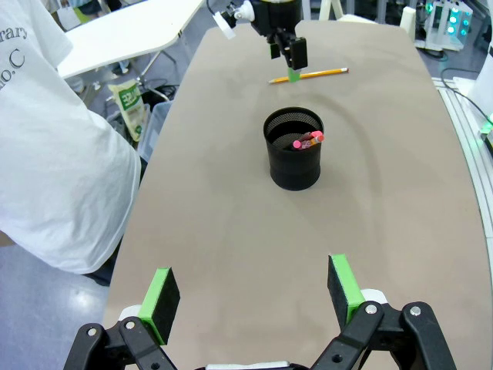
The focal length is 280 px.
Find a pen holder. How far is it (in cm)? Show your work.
Location: (295, 169)
Edge pixels: (293, 107), (293, 190)
Size in pixels = 190 - 107 = 83 px
Physical size ~ 12.5 cm
Distance = focal length * physical size / size in pixels = 280 * 12.5 / 83 = 42.2 cm
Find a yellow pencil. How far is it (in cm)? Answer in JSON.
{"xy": [312, 75], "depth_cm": 56.3}
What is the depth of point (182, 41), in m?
0.95
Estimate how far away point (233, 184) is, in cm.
45.9
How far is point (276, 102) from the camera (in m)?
0.54
